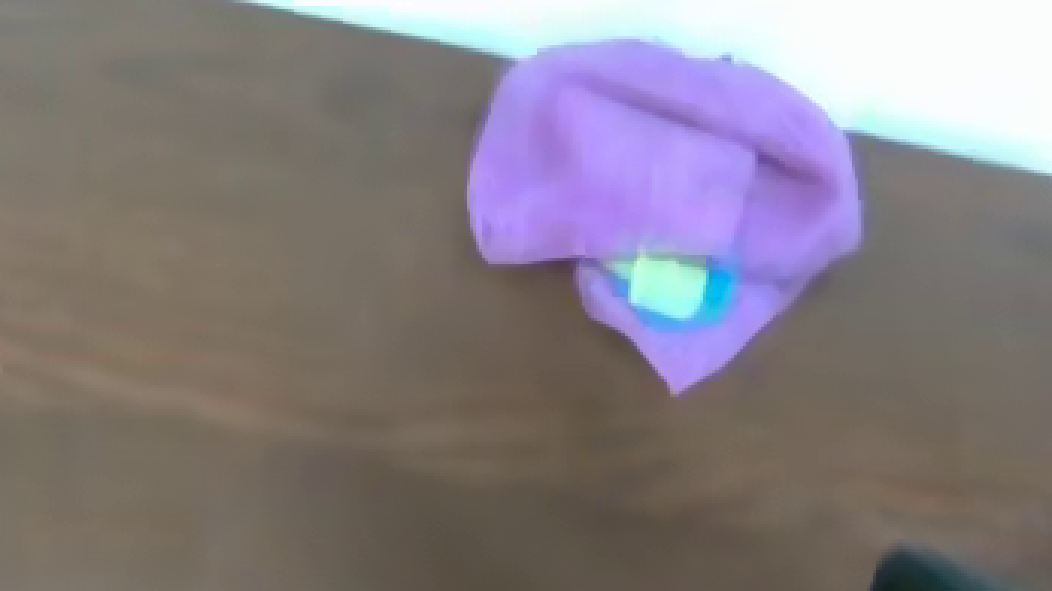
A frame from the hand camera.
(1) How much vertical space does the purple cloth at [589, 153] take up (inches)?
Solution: 3.6
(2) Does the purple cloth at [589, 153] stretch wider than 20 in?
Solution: Nope
